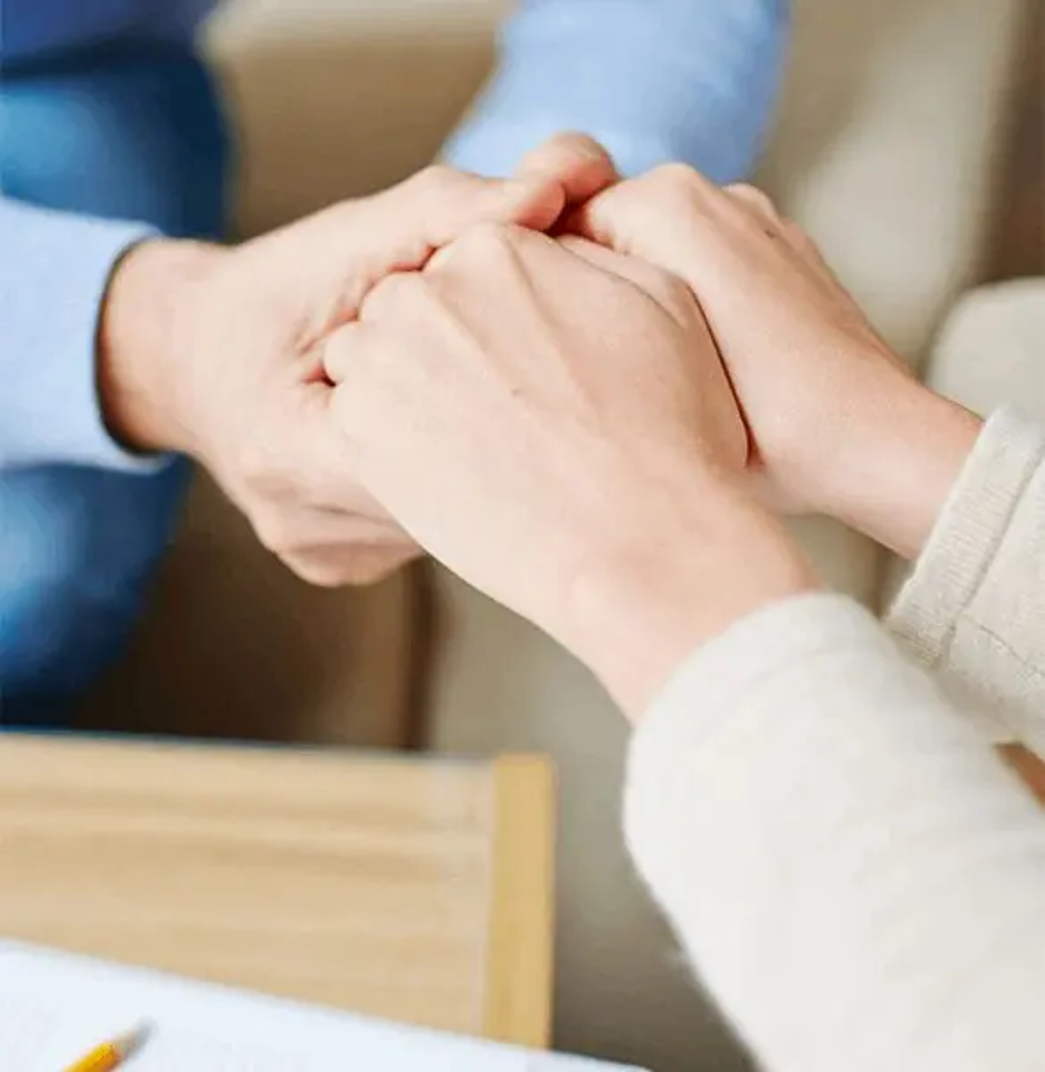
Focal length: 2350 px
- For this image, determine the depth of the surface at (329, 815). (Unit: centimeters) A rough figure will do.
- That's 93 centimeters.
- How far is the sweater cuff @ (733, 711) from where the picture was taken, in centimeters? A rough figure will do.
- The sweater cuff @ (733, 711) sits about 66 centimeters away.
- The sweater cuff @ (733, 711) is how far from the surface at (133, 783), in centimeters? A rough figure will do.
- Close to 35 centimeters.
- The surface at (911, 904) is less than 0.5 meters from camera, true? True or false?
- false
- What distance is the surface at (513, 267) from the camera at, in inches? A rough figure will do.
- Around 34 inches.
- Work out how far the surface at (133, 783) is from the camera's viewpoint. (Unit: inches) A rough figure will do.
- About 37 inches from the camera.
